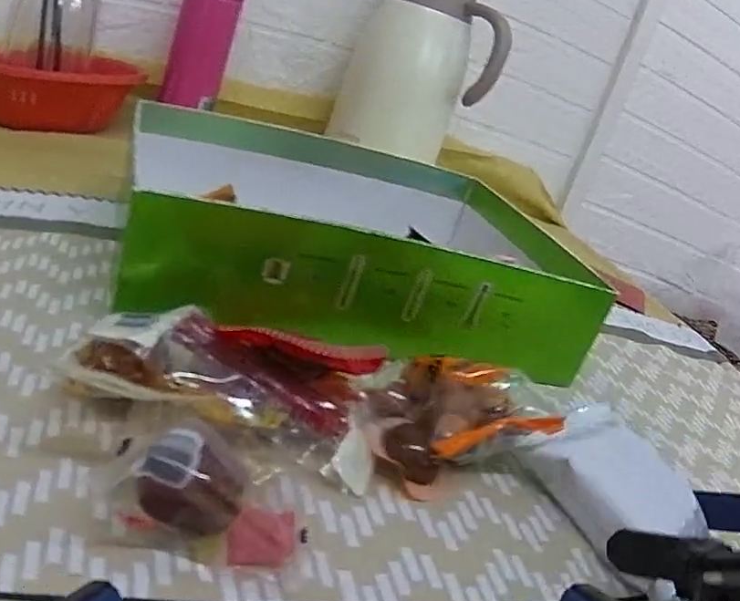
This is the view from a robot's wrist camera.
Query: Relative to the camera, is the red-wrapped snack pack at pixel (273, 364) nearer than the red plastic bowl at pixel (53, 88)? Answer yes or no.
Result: Yes.
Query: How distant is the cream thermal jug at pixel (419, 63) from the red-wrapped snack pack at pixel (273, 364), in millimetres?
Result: 529
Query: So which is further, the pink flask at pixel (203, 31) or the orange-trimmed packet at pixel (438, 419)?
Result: pink flask
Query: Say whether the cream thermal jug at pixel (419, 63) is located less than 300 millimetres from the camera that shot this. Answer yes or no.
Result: No.
